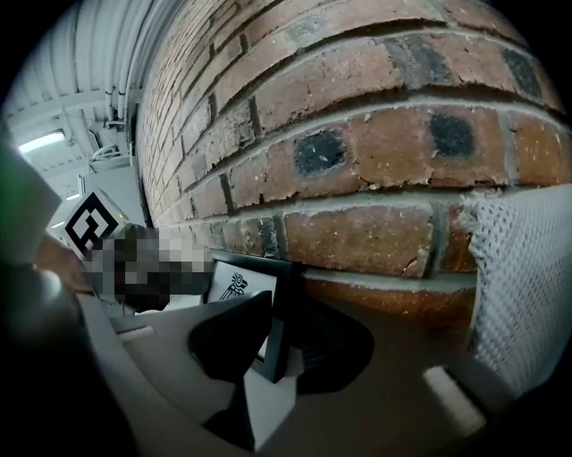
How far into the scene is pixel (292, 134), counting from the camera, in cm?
8.7 centimeters from the camera.
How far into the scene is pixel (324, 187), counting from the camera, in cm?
8.8 centimeters from the camera.
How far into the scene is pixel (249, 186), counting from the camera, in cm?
12.6 centimeters from the camera.
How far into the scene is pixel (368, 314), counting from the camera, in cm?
9.5 centimeters from the camera.
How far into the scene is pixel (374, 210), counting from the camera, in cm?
7.4 centimeters from the camera.
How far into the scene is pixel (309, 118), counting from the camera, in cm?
7.7 centimeters from the camera.
